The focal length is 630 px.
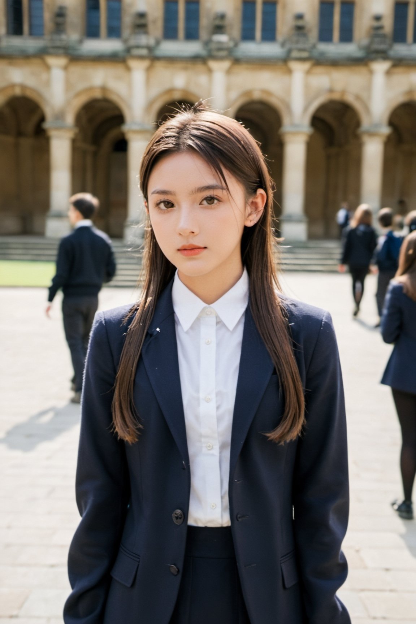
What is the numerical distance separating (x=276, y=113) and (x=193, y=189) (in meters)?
28.1

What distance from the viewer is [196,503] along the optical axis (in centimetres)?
173

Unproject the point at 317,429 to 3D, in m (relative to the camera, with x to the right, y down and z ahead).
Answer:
(0.32, 0.34, 1.82)

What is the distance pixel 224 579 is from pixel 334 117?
29.4 meters

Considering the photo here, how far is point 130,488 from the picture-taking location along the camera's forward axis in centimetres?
192

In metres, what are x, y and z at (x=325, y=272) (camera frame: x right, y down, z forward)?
(3.78, -1.29, 20.44)

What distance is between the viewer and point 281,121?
28.6 metres

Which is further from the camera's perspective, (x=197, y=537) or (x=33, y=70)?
(x=33, y=70)

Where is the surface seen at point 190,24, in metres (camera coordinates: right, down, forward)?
(-0.69, -11.06, 24.33)

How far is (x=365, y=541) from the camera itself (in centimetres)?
411

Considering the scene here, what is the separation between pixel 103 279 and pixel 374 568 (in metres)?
4.51

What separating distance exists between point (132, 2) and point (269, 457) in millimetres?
24727

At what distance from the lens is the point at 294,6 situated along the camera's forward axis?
23.3 meters

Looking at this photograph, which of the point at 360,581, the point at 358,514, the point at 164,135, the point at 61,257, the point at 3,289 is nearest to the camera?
the point at 164,135

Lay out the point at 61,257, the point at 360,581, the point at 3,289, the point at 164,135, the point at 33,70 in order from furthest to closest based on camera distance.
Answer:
the point at 33,70
the point at 3,289
the point at 61,257
the point at 360,581
the point at 164,135

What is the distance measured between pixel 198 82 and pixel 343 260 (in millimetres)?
13817

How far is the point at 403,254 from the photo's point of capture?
14.9 feet

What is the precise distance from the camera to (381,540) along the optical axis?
412 centimetres

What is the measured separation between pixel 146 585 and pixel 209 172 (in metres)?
1.10

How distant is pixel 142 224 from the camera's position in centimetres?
212

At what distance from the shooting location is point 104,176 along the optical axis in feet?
101

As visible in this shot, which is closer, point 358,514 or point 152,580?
point 152,580
